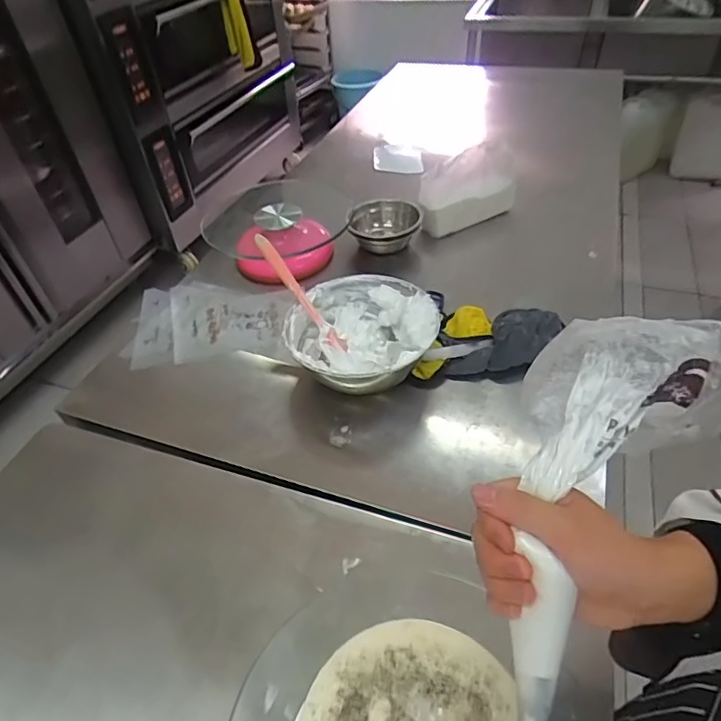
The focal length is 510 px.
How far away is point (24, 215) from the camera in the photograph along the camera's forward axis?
1.553m

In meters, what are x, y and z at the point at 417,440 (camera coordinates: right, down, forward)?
(0.081, 0.114, 0.723)

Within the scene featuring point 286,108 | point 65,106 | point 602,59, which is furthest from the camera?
point 286,108

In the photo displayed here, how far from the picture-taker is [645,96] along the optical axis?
2.378 metres

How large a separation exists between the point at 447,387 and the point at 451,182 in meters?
0.415

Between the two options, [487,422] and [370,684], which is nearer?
[370,684]

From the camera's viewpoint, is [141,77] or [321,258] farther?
[141,77]

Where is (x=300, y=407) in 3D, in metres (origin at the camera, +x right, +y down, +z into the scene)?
(-0.091, 0.071, 0.765)

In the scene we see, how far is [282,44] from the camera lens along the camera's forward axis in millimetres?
2252

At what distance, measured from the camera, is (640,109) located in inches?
94.26

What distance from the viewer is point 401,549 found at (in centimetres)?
58.7

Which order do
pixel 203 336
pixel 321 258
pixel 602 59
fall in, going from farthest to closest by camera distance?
pixel 602 59
pixel 321 258
pixel 203 336

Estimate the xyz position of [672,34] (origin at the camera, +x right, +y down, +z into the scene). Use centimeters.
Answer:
(127.5, -133.5, 207.7)

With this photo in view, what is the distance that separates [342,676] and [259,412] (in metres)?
0.464

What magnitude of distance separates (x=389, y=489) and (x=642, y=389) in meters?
0.388

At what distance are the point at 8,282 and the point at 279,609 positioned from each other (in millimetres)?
1503

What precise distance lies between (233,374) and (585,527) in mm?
607

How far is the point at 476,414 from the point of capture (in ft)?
2.389

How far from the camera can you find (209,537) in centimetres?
61.8

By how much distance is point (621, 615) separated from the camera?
0.305 meters

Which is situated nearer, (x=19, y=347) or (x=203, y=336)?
(x=203, y=336)

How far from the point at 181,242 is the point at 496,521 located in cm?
207.2

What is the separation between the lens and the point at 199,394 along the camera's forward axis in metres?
0.794
